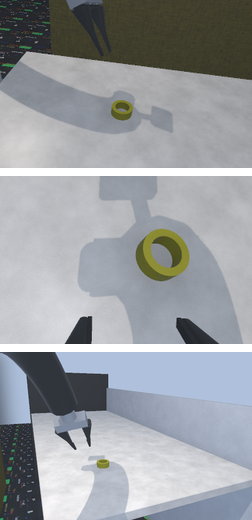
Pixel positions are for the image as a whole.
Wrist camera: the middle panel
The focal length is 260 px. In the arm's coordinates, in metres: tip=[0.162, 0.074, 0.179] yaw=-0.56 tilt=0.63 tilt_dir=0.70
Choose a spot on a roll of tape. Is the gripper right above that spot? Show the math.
Roll of tape: pixel (173, 248)
Where the gripper would land if lowered straight down: (91, 334)
Error right in the image ≈ 0.079 m
Error up in the image ≈ 0.084 m
Image right, in the arm's axes = (cos(yaw), sin(yaw)) = (cos(-0.56), sin(-0.56)) = (0.847, -0.531)
Image up, in the arm's axes = (-sin(yaw), cos(yaw)) = (0.531, 0.847)
Move = error right · image right + error up · image up = 0.079 · (0.847, -0.531) + 0.084 · (0.531, 0.847) = (0.112, 0.029) m
Goal = tip + move = (0.162, 0.074) + (0.112, 0.029) = (0.274, 0.103) m
Distance to move = √(0.112² + 0.029²) = 0.116 m
Lined up (within 0.02 m)? 0.116 ≥ 0.02, so no
